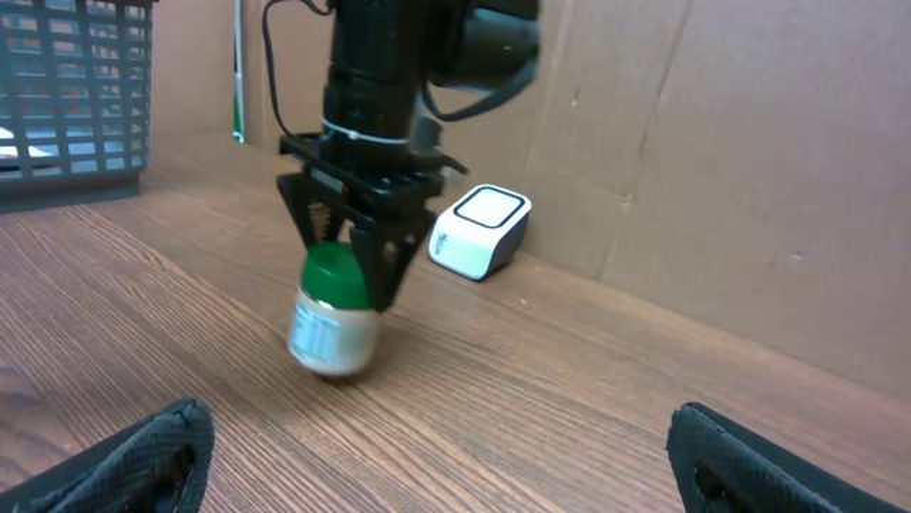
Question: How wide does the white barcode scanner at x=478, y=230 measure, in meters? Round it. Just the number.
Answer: 0.11

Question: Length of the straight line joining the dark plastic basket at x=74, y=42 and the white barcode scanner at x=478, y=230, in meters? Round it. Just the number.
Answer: 0.50

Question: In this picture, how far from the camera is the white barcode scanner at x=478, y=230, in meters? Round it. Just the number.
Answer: 0.57

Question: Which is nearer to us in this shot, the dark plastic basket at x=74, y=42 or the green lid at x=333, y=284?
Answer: green lid

